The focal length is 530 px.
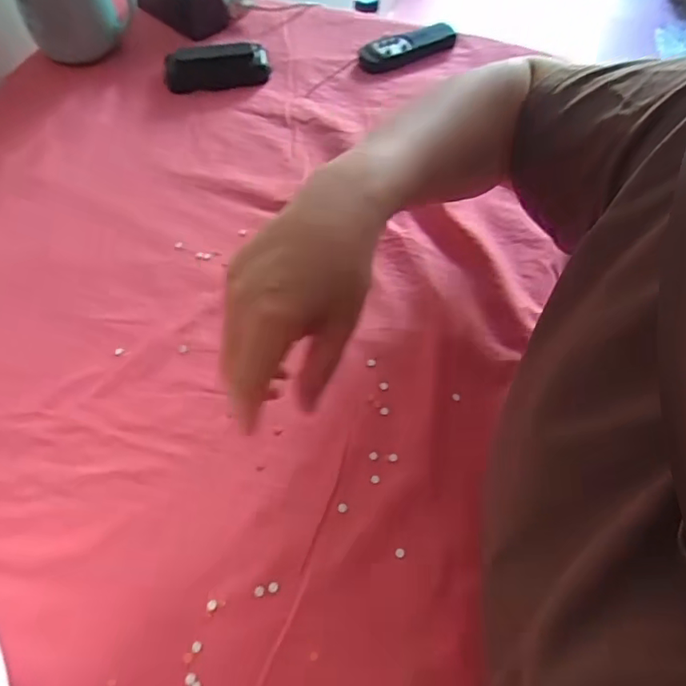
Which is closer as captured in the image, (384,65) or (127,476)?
(127,476)

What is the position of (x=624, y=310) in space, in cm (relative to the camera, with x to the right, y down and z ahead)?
(12.8, -1.5, 24.1)

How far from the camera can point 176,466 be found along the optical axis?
1.136ft

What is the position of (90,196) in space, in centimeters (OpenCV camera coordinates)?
(-22.9, -13.3, 48.1)

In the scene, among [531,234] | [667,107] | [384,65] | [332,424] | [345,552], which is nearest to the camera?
[667,107]

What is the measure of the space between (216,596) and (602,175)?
32.2 centimetres

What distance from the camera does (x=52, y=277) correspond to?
1.406 feet

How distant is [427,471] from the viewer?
34.1 cm

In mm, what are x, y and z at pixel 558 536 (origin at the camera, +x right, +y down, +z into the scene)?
(101, 91, 249)

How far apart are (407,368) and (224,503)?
0.156 m

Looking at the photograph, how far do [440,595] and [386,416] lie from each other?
0.376 ft

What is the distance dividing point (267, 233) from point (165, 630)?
0.225 metres

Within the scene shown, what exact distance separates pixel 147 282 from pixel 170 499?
17.8 centimetres

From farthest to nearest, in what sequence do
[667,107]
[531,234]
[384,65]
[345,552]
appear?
[384,65] → [531,234] → [345,552] → [667,107]

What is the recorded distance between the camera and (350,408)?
36.1cm

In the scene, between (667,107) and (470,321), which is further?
(470,321)

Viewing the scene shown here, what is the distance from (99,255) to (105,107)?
0.651ft

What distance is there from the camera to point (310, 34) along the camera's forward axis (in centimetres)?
63.1

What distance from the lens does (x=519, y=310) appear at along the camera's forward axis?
1.339ft

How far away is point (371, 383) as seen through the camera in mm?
375

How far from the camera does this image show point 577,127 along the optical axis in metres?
0.309

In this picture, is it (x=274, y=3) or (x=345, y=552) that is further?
(x=274, y=3)

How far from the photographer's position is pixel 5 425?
35.9 centimetres
